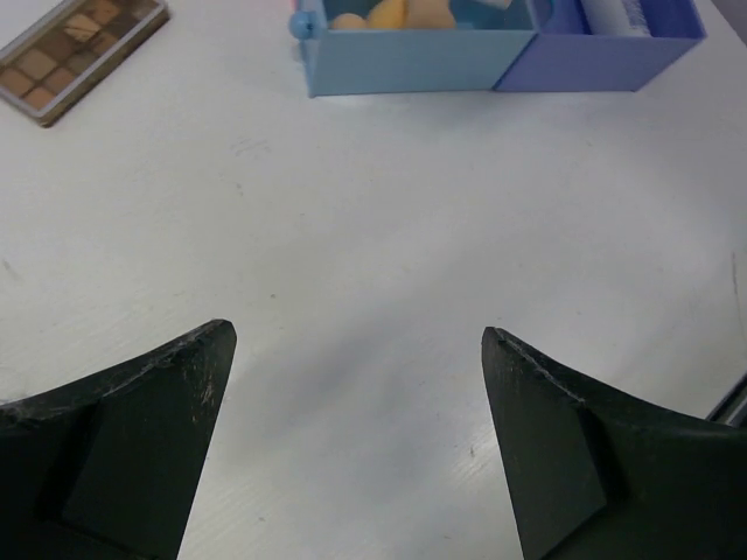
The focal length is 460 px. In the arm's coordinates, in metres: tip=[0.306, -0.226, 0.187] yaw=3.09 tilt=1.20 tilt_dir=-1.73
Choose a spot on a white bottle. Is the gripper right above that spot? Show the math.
White bottle: at (608, 16)
Going straight down, the gripper lands at: (299, 382)
Gap right in the image ≈ 0.259 m
Gap up in the image ≈ 0.334 m
Image right, in the arm's axes = (cos(yaw), sin(yaw)) = (cos(3.09), sin(3.09)) = (-0.999, 0.052)
Image up, in the arm's axes = (-sin(yaw), cos(yaw)) = (-0.052, -0.999)
Move = gap right * image right + gap up * image up = 0.259 * (-0.999, 0.052) + 0.334 * (-0.052, -0.999) = (-0.276, -0.320) m
Goal = tip + move = (0.306, -0.226) + (-0.276, -0.320) = (0.030, -0.546) m
Length of the move = sqrt((-0.276)^2 + (-0.320)^2) = 0.423 m
Lined up (within 0.02 m)? 0.423 >= 0.02, so no
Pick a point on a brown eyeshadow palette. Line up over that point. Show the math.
Brown eyeshadow palette: at (74, 47)
Going straight down, the gripper lands at: (299, 382)
Gap right in the image ≈ -0.172 m
Gap up in the image ≈ 0.223 m
Image right, in the arm's axes = (cos(yaw), sin(yaw)) = (cos(3.09), sin(3.09)) = (-0.999, 0.052)
Image up, in the arm's axes = (-sin(yaw), cos(yaw)) = (-0.052, -0.999)
Move = gap right * image right + gap up * image up = -0.172 * (-0.999, 0.052) + 0.223 * (-0.052, -0.999) = (0.160, -0.232) m
Goal = tip + move = (0.306, -0.226) + (0.160, -0.232) = (0.466, -0.458) m
Length of the move = sqrt(0.160^2 + (-0.232)^2) = 0.282 m
Lined up before the move (within 0.02 m)? 0.282 >= 0.02, so no
